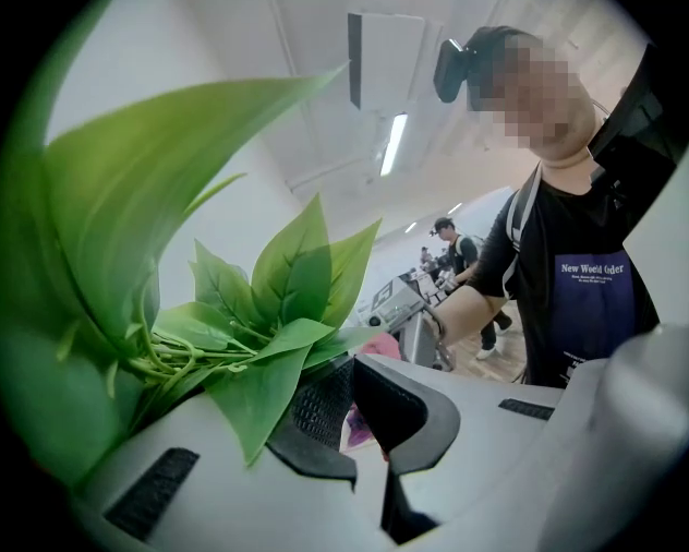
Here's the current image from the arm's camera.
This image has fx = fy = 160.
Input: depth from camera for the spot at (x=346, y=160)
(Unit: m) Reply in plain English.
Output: Roughly 1.87 m from the viewpoint.
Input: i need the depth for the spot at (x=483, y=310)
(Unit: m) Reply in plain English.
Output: It's 0.29 m away.
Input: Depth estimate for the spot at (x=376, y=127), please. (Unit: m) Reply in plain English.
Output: I'd say 1.63 m.
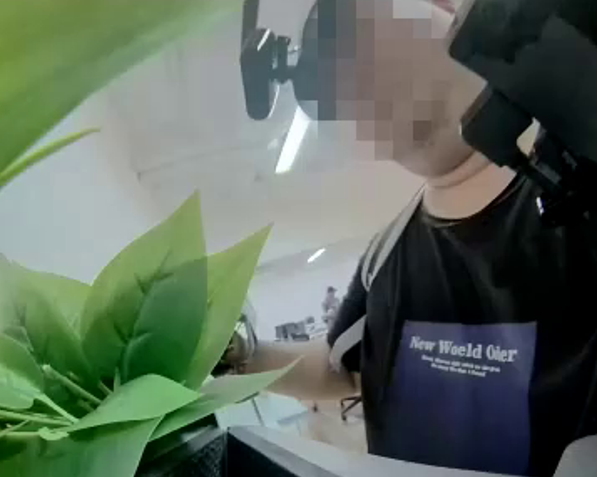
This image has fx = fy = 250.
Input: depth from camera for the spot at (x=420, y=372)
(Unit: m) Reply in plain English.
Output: Roughly 0.22 m from the viewpoint.
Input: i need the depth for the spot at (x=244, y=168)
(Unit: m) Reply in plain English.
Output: It's 2.85 m away.
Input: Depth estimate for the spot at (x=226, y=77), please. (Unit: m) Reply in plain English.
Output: I'd say 1.89 m.
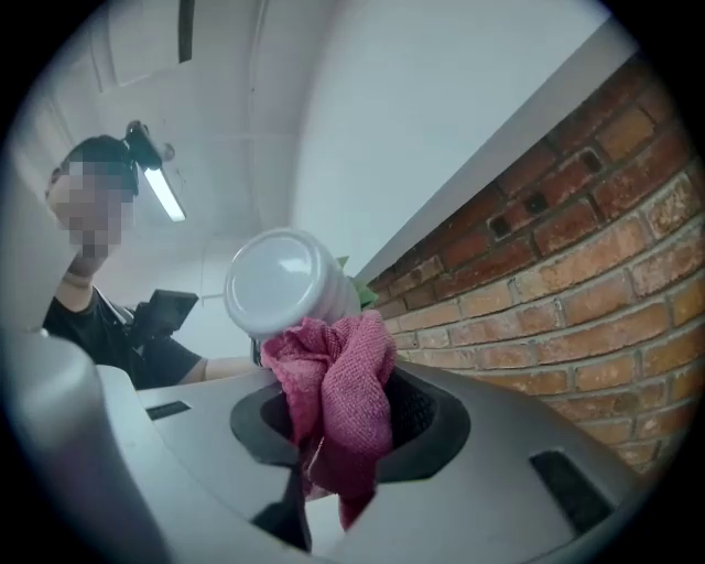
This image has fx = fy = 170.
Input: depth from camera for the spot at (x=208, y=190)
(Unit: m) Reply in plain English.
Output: Roughly 1.59 m from the viewpoint.
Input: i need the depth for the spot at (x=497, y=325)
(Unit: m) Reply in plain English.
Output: It's 0.26 m away.
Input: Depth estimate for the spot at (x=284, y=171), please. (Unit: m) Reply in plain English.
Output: I'd say 1.71 m.
